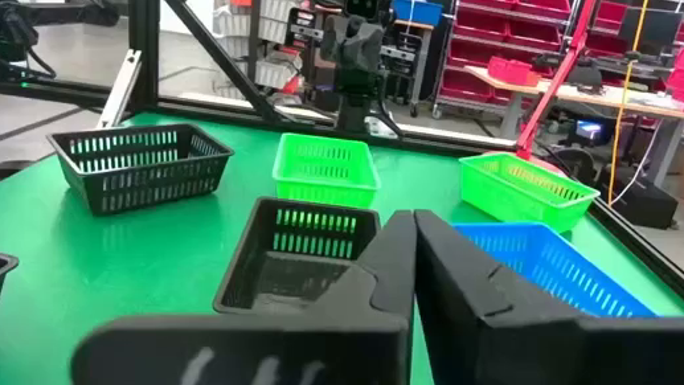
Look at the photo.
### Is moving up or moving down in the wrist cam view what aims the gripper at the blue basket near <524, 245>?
Down.

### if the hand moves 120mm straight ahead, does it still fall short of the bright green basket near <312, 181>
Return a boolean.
True

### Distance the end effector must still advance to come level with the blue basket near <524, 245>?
278mm.

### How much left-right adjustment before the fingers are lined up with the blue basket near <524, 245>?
Right 146mm.

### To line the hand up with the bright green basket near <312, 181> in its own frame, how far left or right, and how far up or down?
Left 68mm, then down 123mm.

